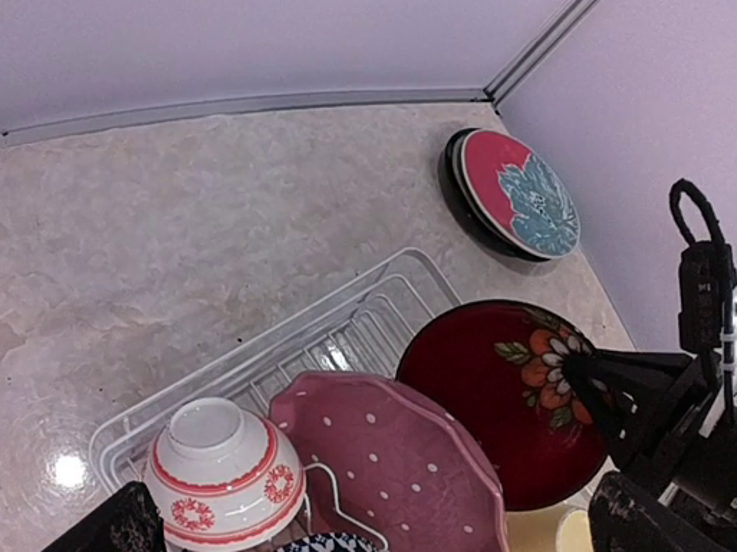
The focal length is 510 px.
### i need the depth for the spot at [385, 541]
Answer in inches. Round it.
13

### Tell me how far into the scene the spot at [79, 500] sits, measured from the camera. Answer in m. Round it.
0.31

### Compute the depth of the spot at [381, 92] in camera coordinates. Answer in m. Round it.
0.72

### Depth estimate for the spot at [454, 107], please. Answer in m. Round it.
0.77

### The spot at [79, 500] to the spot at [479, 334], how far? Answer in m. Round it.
0.32

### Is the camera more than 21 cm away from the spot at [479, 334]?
yes

